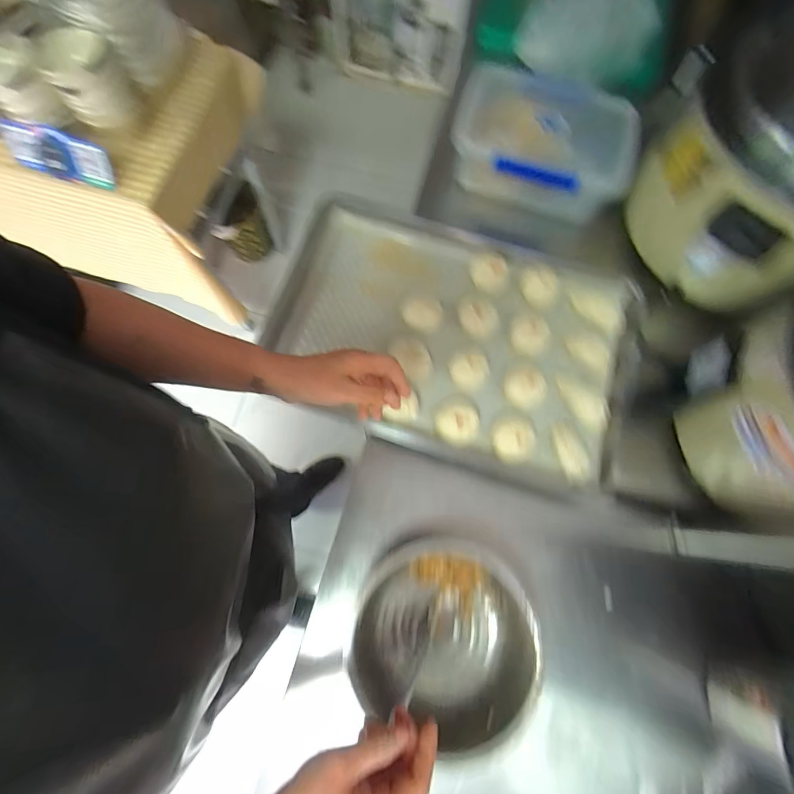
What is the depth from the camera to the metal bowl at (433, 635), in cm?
51.3
